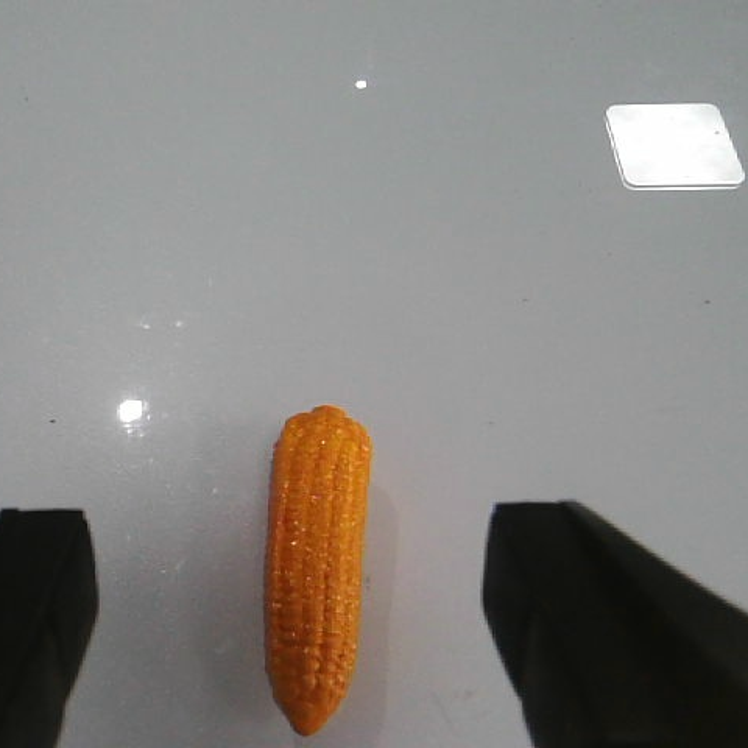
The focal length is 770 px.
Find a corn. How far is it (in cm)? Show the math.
Location: (320, 471)
Endpoints: (266, 566), (361, 573)
Size in pixels = sqrt((361 - 266)^2 + (573 - 566)^2) = 95 px
True size: about 4.1 cm
Depth = focal length * true size / size in pixels = 770 * 4.1 / 95 = 33.2 cm
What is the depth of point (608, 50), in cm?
56.1
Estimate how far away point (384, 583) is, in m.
0.355
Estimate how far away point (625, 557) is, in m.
0.092
